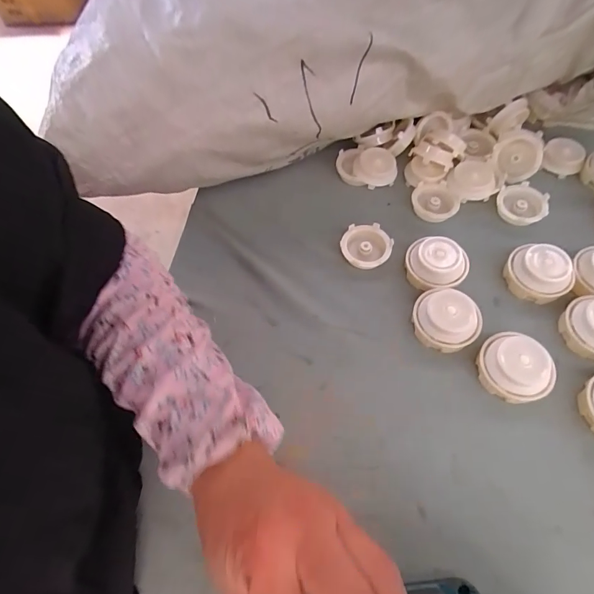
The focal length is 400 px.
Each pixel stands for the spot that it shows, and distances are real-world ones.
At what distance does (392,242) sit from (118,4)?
35.9 centimetres

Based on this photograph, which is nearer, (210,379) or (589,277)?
(210,379)

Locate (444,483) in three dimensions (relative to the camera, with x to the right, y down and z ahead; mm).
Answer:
(124, 157, 333)

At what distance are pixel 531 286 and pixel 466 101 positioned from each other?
0.727ft

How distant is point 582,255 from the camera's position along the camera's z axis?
0.41 m

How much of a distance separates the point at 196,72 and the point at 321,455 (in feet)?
1.20

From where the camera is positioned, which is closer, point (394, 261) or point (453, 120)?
point (394, 261)

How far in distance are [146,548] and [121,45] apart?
44.0cm

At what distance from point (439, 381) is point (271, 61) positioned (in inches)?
13.10

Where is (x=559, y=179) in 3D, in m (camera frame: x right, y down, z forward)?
(0.329, -0.147, 0.496)

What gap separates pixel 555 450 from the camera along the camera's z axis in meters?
0.34

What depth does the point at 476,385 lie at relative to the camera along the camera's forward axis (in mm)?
374

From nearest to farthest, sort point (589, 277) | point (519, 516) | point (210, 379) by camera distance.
point (210, 379), point (519, 516), point (589, 277)

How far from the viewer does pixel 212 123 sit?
402 mm

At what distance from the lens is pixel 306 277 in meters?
0.43

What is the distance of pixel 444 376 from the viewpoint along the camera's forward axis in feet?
1.25

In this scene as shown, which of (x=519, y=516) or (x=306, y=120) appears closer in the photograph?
(x=519, y=516)

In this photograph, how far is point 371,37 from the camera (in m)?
0.37

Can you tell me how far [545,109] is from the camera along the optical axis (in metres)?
0.53

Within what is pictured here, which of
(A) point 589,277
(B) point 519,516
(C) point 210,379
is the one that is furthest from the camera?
(A) point 589,277

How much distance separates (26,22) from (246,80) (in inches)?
91.89

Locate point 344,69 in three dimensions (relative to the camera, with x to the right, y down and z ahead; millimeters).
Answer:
(47, -223, 388)

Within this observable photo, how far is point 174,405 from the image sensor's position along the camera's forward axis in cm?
27.3
